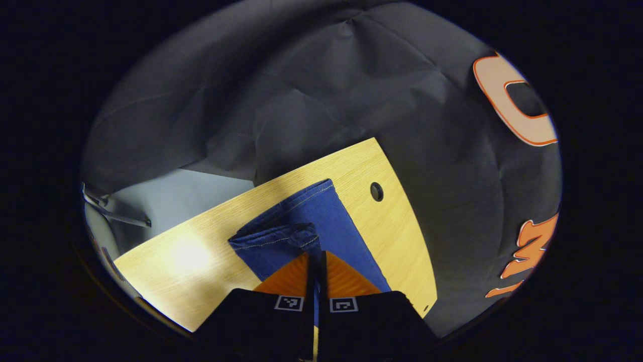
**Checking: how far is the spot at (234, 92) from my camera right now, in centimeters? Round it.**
41 centimeters or so.

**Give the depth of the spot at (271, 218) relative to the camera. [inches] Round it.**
Estimated at 10 inches.

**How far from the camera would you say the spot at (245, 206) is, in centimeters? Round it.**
About 23 centimeters.

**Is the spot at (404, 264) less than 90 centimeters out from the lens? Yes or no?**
yes

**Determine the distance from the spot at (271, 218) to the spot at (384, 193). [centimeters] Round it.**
~37 centimeters

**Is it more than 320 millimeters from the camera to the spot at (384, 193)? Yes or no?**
yes

